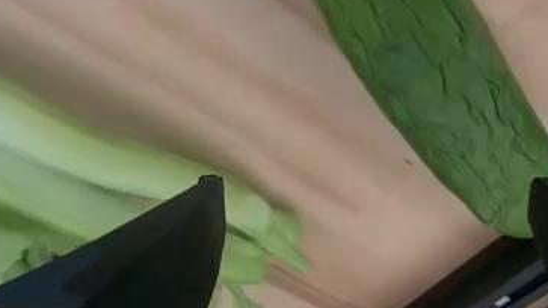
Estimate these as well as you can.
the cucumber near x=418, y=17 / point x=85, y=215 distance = 0.121 m.
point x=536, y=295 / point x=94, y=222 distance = 0.169 m.
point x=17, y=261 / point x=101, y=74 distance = 0.071 m.
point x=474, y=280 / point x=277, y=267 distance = 0.086 m.
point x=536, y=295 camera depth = 0.191 m.
